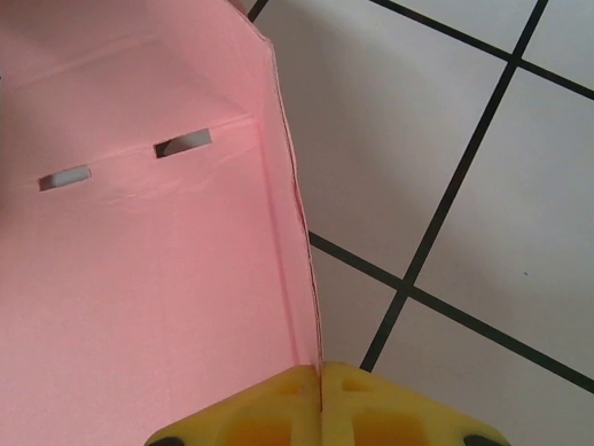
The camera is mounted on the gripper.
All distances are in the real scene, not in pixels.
Euclidean pixel (227, 72)–pixel (522, 159):
11 cm.
pixel (197, 101) or pixel (438, 427) in front:
Pixel (438, 427).
viewer distance to pixel (502, 120):
17 cm.
greater camera distance (pixel (227, 72), pixel (317, 440)):
Pixel (227, 72).
pixel (522, 159) or pixel (353, 376) farther away:
Pixel (522, 159).
Distance (pixel (502, 120), pixel (317, 440)):
14 cm.
